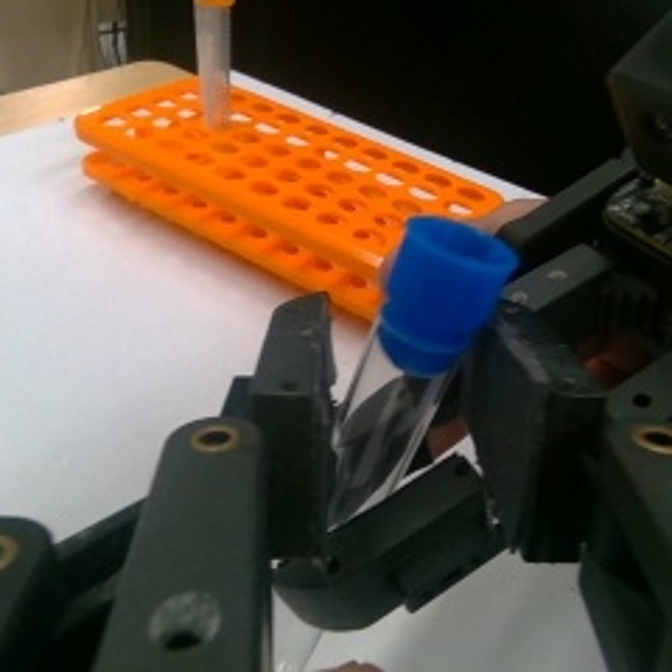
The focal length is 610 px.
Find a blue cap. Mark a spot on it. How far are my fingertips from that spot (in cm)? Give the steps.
Where the fingertips would meet: pixel (387, 376), depth ≈ 11.4 cm
Blue cap: pixel (452, 264), depth ≈ 9.4 cm
Ahead = object depth − fingertip depth = 9.4 − 11.4 = -2.0 cm
Right of the fingertips ≈ 0.8 cm
Down from the fingertips ≈ -1.9 cm
Straight-line distance = √(ahead² + right² + down²) = √((-2.0)² + 0.8² + (-1.9)²) = 2.9 cm
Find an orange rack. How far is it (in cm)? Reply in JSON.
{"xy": [284, 189], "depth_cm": 33.2}
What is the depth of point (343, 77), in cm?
117.5
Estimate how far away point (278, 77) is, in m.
1.27
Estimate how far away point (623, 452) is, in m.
0.07
